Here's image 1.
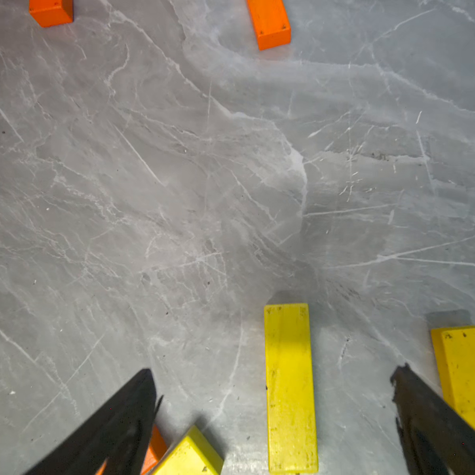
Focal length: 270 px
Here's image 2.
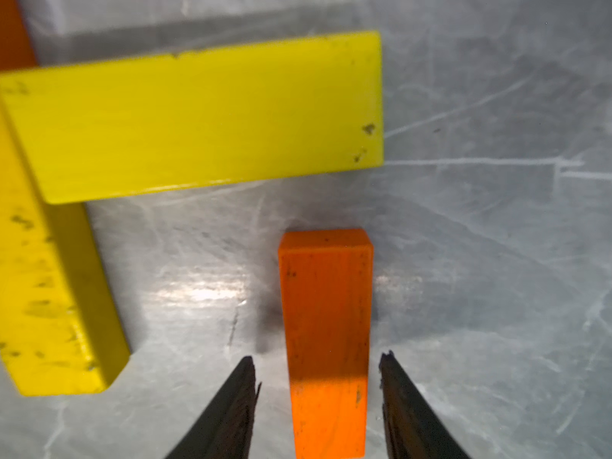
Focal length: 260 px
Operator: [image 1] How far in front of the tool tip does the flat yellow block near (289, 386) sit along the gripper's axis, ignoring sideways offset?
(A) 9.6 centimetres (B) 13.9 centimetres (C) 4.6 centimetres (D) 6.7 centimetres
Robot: (C) 4.6 centimetres
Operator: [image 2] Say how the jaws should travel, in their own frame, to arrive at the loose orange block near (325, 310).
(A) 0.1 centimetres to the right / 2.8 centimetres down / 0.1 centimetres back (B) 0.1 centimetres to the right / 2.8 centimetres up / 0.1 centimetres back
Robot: (B) 0.1 centimetres to the right / 2.8 centimetres up / 0.1 centimetres back
